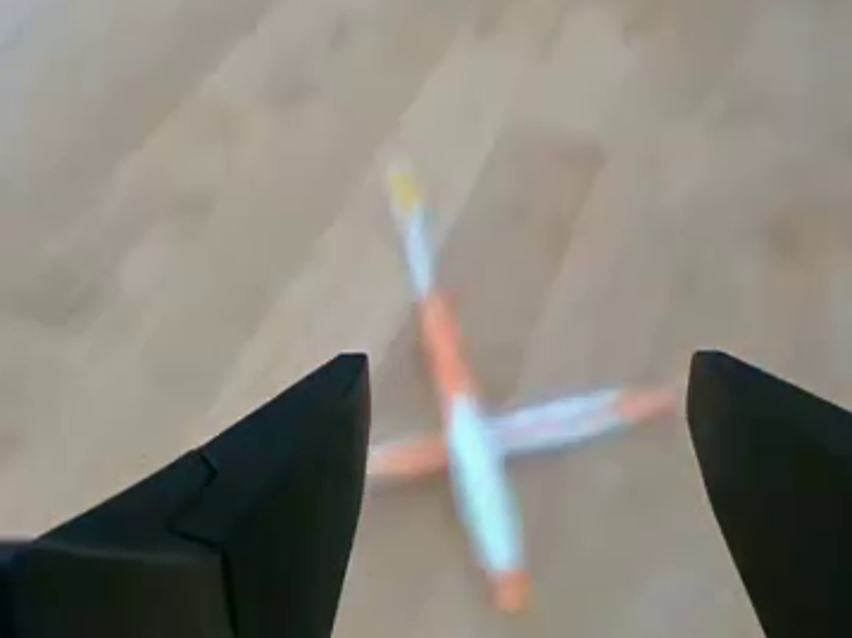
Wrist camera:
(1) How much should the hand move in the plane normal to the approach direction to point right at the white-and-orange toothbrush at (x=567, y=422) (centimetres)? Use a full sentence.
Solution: In the end effector's frame, pointing the fingers straight at the white-and-orange toothbrush at (x=567, y=422) calls for a shift of 3 centimetres to the right and 10 centimetres down.
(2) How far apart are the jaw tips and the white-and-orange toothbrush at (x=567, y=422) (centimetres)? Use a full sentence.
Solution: The white-and-orange toothbrush at (x=567, y=422) is located 17 centimetres from the end effector's fingertips.
